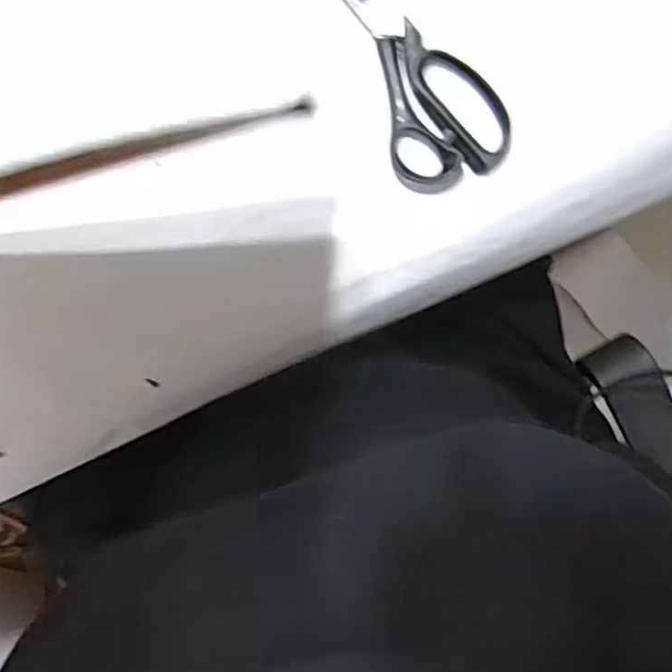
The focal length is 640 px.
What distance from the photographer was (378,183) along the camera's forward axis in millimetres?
381

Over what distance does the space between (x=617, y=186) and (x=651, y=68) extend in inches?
2.74

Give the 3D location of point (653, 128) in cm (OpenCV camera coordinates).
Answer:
(19.6, -12.7, 37.9)

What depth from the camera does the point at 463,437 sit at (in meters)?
0.28

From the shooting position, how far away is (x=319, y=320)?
1.305ft

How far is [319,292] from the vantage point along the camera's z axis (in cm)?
39.5

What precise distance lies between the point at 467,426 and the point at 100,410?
0.25 meters

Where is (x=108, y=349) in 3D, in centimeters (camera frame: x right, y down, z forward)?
(-14.0, 0.9, 41.0)

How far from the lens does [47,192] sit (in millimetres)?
382

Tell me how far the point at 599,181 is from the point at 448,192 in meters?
0.10

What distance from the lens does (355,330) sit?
40.2 centimetres

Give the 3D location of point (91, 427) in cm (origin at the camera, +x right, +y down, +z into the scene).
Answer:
(-15.4, 5.9, 41.8)

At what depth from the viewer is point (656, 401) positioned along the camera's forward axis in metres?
0.52

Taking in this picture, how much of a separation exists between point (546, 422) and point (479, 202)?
0.649 feet

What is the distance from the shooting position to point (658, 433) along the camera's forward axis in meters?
0.52

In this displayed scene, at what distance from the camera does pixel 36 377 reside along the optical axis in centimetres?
41.4
